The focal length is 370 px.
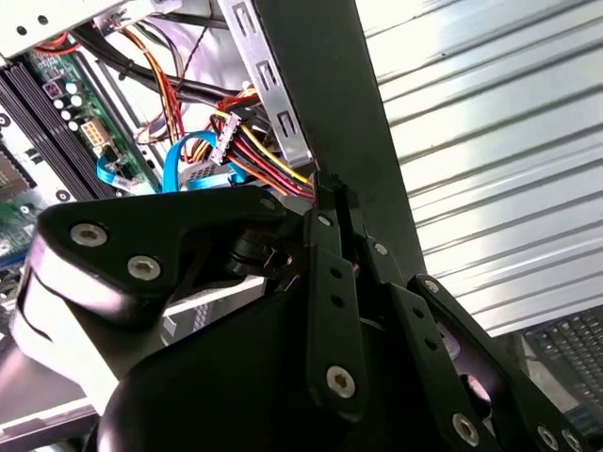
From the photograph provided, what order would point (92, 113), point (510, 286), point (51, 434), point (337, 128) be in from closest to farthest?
point (337, 128) < point (51, 434) < point (92, 113) < point (510, 286)

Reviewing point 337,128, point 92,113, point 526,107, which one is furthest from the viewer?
point 526,107

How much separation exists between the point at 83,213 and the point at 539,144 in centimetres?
40.7

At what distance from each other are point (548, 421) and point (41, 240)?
11.3 cm

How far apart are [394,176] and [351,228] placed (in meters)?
0.056

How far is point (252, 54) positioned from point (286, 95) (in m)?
0.021

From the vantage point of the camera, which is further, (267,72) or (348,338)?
(267,72)

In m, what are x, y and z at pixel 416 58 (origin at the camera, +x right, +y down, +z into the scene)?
(0.099, -0.140, 0.314)

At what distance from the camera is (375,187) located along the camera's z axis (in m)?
0.179

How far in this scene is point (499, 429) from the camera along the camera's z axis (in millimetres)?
86

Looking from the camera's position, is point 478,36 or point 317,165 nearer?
point 317,165

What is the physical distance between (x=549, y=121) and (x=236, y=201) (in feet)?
1.193

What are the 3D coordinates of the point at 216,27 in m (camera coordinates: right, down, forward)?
(-0.064, -0.151, 0.284)

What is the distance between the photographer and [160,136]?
0.311 m

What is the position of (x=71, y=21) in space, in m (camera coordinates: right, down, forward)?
(-0.090, -0.080, 0.145)

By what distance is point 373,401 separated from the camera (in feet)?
0.239

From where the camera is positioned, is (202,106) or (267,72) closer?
(267,72)

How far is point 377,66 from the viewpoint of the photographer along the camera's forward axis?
31.5 cm

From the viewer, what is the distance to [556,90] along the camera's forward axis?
33.5cm

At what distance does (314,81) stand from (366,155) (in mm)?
41

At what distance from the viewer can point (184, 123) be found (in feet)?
1.048

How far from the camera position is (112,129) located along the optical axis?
0.311 metres

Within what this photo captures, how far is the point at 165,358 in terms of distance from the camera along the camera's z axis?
6.2cm
